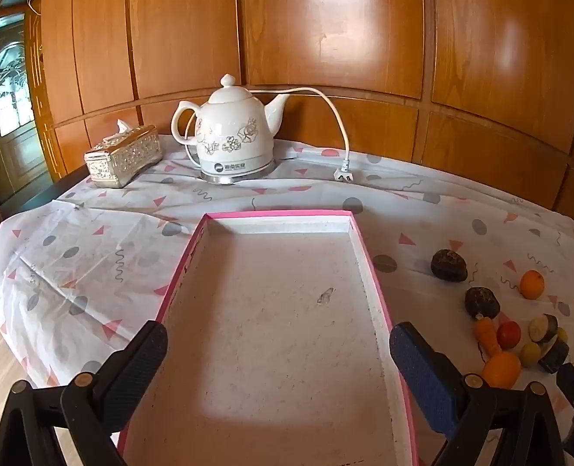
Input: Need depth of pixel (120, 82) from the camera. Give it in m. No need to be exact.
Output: Approx. 0.61 metres
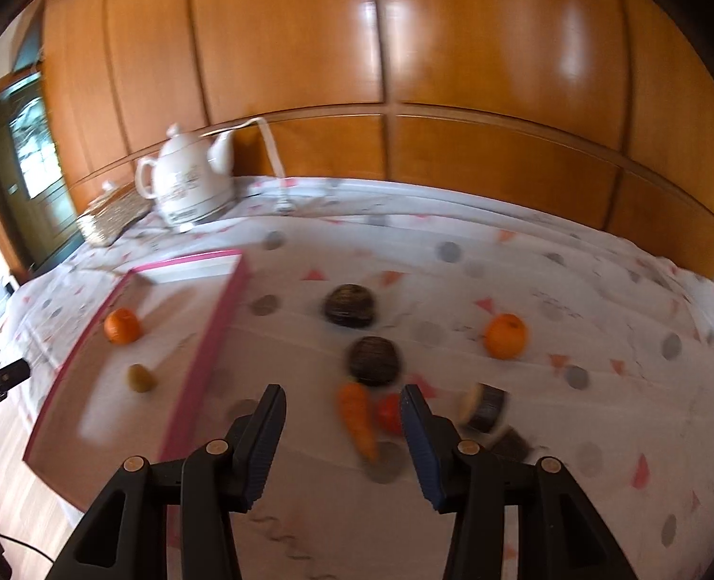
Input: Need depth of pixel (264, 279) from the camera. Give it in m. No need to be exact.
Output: Approx. 0.31 metres
